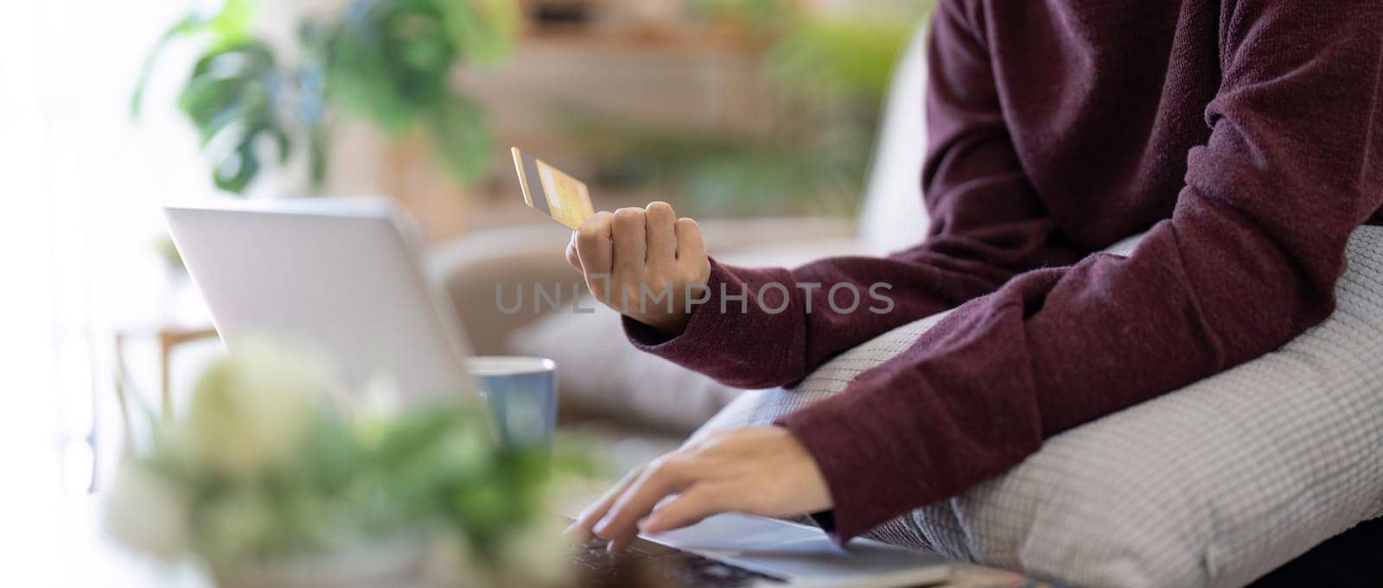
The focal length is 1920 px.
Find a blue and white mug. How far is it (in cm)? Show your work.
Position in the image: (519, 396)
Endpoints: (493, 355), (550, 446)
Span in the image = sqrt((550 - 493)^2 + (446 - 355)^2) = 107 px
Actual span: about 10.0 cm
Distance from the camera = focal length * actual span / span in the image = 1920 * 10.0 / 107 = 179.4 cm
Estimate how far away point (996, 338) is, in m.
1.44
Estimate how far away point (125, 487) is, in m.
1.15
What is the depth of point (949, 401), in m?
1.41
